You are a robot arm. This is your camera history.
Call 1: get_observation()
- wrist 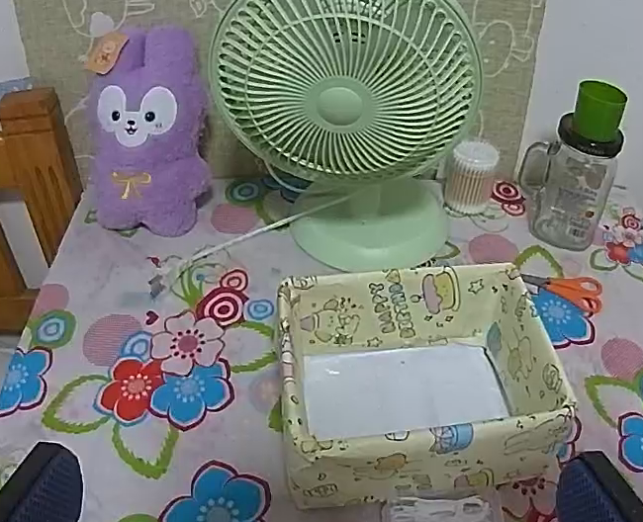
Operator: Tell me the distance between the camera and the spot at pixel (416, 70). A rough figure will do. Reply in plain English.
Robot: 17 in, roughly.
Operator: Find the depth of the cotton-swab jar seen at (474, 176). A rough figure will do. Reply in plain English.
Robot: 26 in, roughly.
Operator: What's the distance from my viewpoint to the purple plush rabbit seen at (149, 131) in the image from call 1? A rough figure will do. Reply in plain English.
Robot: Estimated at 24 in.
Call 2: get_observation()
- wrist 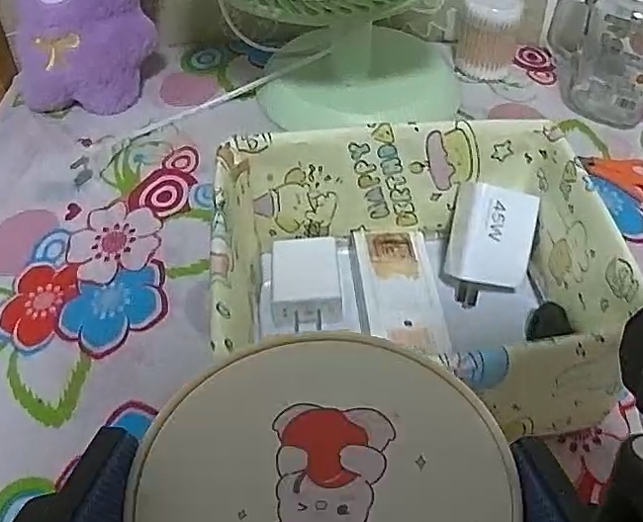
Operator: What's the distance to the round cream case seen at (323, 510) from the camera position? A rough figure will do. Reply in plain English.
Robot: Maybe 4 in.
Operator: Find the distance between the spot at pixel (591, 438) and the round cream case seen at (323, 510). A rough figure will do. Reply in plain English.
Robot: I get 10 in.
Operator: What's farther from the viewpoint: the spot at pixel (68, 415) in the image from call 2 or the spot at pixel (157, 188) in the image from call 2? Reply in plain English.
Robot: The spot at pixel (157, 188) in the image from call 2 sits farther back.
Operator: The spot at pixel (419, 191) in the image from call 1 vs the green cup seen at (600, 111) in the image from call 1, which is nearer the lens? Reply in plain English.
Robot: Closer: the green cup seen at (600, 111) in the image from call 1
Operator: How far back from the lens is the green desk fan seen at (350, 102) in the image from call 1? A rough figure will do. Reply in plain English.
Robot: The depth is 18 in.
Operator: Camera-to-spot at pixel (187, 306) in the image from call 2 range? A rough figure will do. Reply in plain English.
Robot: The camera is 15 in from the spot at pixel (187, 306) in the image from call 2.
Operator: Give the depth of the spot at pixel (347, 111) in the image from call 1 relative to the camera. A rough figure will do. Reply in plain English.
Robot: Close to 18 in.
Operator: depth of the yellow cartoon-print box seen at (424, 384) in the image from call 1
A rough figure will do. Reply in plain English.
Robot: 20 in or so.
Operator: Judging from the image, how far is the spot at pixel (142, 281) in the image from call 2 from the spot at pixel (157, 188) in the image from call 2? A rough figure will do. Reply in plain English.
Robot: 3 in or so.
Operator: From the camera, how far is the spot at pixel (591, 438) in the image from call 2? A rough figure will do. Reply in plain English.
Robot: 12 in.
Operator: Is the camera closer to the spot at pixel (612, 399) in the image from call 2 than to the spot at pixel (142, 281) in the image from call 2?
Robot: yes
